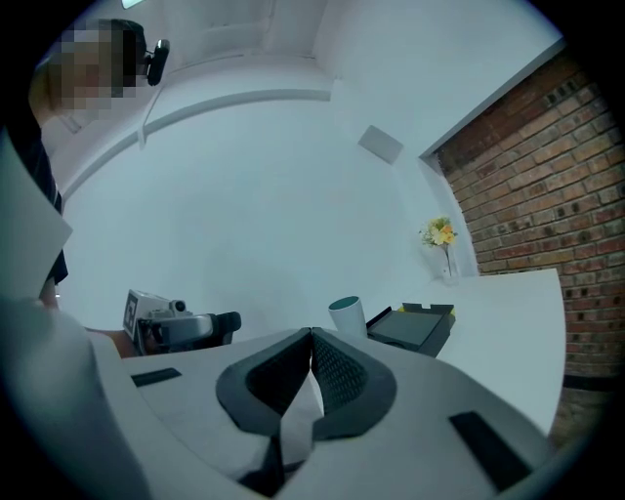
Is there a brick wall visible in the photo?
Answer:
Yes, a brick wall is visible on the right side.
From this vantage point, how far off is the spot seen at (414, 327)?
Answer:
I'd say 30.4 centimeters.
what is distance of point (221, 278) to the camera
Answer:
44.4 centimeters, roughly.
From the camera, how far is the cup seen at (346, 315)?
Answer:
It's 30.4 centimeters away.
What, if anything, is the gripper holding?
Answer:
Nothing.
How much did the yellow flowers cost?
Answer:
The price of the yellow flowers cannot be determined from the photo.
